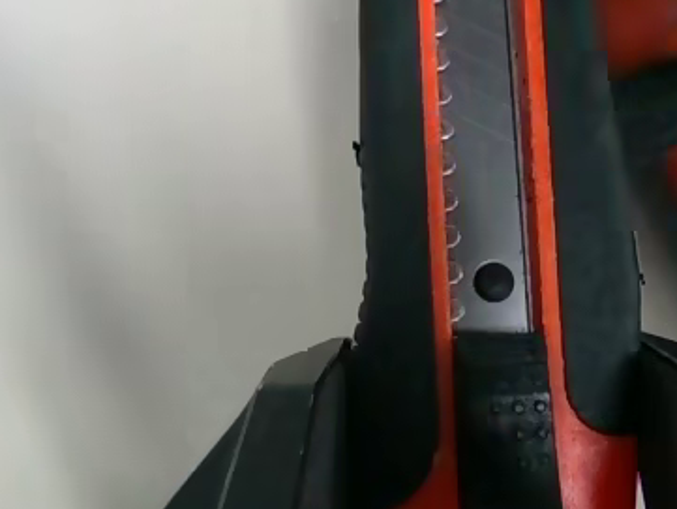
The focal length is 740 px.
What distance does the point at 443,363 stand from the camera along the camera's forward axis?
8.8 centimetres

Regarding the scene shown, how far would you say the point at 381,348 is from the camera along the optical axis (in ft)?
0.295

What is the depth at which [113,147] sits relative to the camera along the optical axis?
169 millimetres

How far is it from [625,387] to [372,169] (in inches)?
1.64

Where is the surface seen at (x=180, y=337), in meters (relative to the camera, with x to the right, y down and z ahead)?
(-0.031, 0.017, 0.150)

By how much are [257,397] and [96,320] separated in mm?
80

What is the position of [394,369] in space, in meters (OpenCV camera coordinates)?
(0.007, 0.014, 0.089)

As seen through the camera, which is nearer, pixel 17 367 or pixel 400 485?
pixel 400 485

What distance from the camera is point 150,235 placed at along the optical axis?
0.160 metres

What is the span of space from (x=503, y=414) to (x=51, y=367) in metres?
0.095

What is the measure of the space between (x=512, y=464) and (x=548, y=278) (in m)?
0.023

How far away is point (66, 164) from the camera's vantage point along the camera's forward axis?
0.166m

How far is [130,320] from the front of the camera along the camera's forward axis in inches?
5.94

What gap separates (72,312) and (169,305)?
0.72 inches

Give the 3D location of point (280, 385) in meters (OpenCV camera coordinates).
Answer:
(-0.006, 0.015, 0.082)

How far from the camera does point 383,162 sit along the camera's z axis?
0.315 feet

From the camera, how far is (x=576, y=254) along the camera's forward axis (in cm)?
9.0

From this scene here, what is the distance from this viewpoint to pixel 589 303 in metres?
0.088

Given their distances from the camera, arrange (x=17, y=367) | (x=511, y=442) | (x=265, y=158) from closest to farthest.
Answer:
(x=511, y=442) → (x=17, y=367) → (x=265, y=158)

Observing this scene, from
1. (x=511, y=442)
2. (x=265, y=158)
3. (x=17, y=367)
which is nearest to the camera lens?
(x=511, y=442)

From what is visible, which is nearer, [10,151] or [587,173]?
[587,173]

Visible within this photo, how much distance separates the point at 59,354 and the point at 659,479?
0.367 ft
